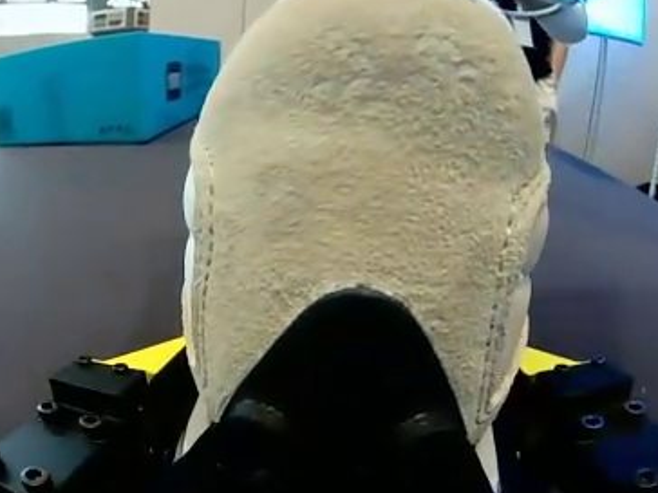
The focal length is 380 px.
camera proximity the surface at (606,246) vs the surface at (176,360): surface at (176,360)
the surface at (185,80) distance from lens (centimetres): 52.3
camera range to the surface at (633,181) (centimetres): 208.9
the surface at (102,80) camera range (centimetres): 38.2
